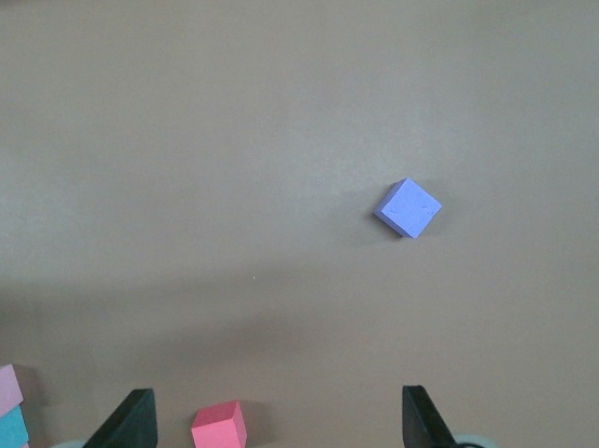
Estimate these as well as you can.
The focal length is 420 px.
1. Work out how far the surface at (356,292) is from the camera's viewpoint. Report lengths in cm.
62
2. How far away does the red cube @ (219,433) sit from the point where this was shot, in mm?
566
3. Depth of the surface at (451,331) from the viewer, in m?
0.62
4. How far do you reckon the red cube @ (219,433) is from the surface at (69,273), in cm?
32
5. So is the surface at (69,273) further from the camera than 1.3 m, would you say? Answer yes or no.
No
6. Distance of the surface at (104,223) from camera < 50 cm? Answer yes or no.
No
